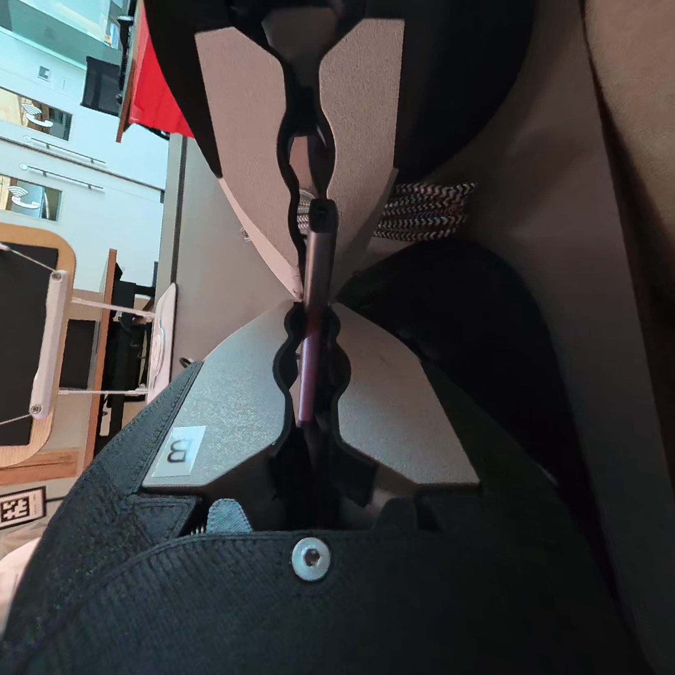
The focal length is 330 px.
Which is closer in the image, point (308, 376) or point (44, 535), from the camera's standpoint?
point (44, 535)

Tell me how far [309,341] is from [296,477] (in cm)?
9.0

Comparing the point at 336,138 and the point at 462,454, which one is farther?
the point at 336,138

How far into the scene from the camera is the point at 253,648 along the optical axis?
0.136 ft

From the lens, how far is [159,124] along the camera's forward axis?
39.8cm

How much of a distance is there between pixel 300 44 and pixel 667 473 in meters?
0.170

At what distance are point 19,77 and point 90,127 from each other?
2.715ft

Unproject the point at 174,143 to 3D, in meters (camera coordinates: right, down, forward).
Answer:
(-0.369, -0.437, 0.709)

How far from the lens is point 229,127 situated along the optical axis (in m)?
0.108

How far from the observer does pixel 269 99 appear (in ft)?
0.347

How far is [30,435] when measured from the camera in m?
0.431

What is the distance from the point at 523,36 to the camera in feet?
0.413

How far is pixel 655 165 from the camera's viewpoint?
9.9 centimetres

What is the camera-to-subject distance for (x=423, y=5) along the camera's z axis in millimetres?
99

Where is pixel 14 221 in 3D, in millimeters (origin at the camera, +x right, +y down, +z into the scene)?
(-3771, -1357, 3564)

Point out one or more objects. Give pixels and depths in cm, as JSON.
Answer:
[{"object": "grey counter", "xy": [553, 175], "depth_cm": 11.8}, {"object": "hub", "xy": [315, 321], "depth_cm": 12.4}]

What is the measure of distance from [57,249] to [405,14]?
58.2cm

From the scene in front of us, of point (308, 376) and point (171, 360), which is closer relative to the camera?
point (308, 376)
